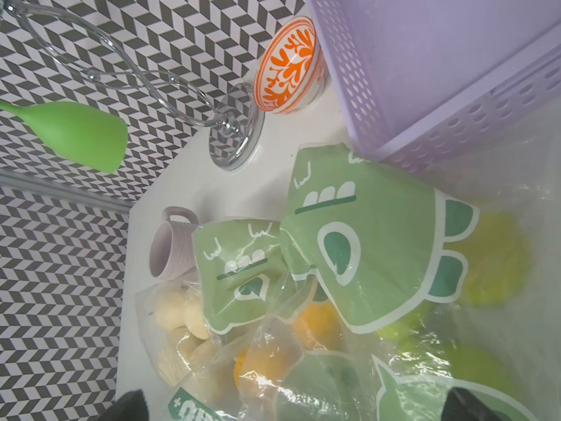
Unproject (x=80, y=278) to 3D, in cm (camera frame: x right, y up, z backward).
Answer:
(-52.5, -17.0, -75.9)

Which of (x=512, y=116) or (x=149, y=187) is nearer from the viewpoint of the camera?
(x=512, y=116)

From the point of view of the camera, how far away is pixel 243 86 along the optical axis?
528mm

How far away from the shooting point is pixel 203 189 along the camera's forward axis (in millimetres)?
568

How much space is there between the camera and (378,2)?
0.36m

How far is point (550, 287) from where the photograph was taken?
0.21 meters

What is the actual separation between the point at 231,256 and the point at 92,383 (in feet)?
2.15

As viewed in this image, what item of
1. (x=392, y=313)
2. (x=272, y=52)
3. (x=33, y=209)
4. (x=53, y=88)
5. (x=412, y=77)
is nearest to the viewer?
(x=392, y=313)

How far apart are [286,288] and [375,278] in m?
0.11

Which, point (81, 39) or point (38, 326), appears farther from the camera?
point (38, 326)

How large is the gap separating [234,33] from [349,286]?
1.573 feet

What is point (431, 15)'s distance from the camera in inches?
12.08

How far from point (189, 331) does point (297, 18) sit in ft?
1.32

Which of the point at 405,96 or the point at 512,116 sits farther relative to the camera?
the point at 405,96

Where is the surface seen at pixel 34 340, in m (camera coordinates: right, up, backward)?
(-0.564, -0.279, -0.650)

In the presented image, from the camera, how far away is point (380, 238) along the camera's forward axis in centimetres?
20.1

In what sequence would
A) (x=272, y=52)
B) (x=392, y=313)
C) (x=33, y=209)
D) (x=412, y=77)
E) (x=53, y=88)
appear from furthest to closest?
1. (x=33, y=209)
2. (x=53, y=88)
3. (x=272, y=52)
4. (x=412, y=77)
5. (x=392, y=313)

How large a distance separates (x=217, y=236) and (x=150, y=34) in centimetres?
37.4

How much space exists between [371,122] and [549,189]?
0.14m

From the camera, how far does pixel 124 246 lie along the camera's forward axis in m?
0.86

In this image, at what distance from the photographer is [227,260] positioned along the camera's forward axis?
1.067ft

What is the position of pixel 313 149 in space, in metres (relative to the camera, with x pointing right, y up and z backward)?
(0.029, 0.049, -0.270)

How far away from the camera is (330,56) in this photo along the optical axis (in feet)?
0.95
